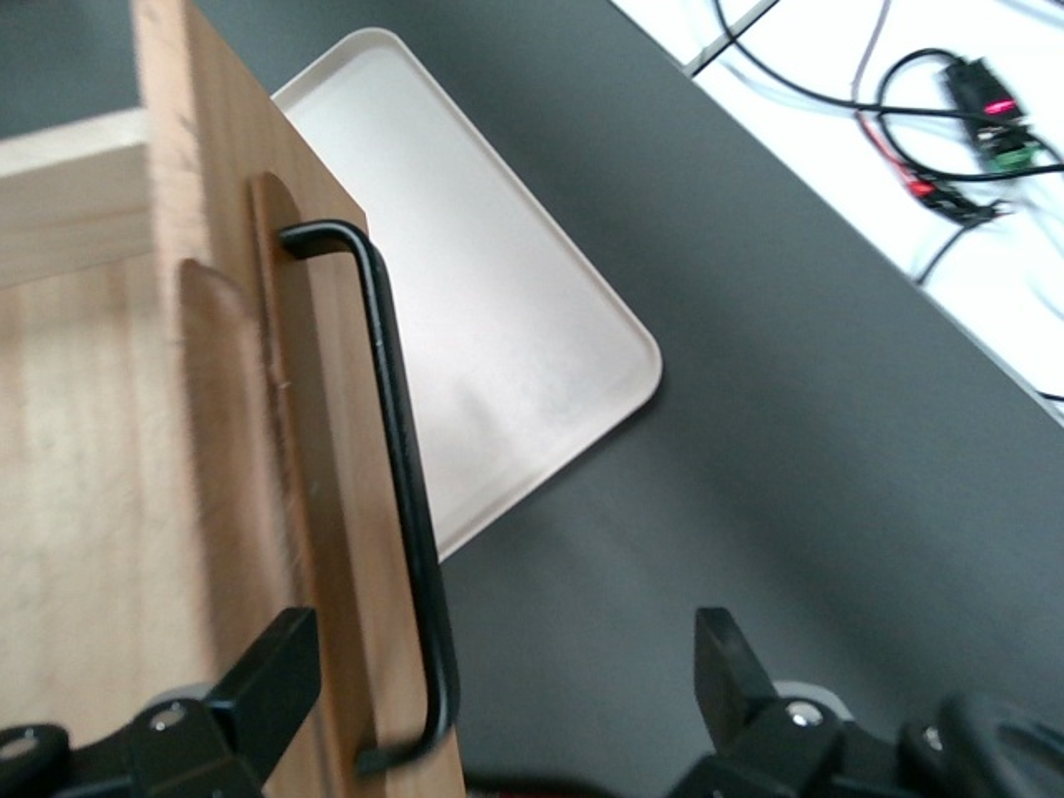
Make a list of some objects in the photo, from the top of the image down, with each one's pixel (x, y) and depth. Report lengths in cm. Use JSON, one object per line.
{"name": "white rectangular tray", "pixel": [519, 354], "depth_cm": 47.1}
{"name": "wooden drawer box", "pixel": [157, 521], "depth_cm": 24.0}

